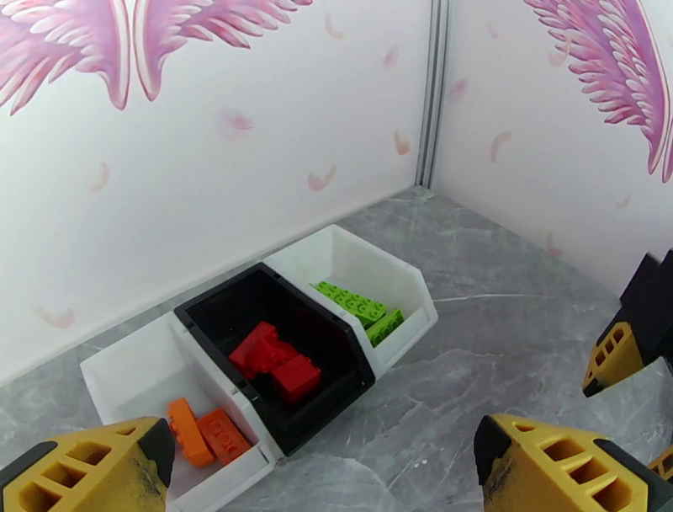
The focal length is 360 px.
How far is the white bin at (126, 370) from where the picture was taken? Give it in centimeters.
Somewhere near 31.3 cm.
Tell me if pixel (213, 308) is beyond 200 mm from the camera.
yes
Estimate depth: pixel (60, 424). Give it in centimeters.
Its depth is about 28.6 cm.
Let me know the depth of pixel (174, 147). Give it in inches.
16.0 in.
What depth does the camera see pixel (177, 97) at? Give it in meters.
Somewhere near 0.375 m.
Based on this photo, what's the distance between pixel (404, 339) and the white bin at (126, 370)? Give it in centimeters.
That's roughly 30.3 cm.
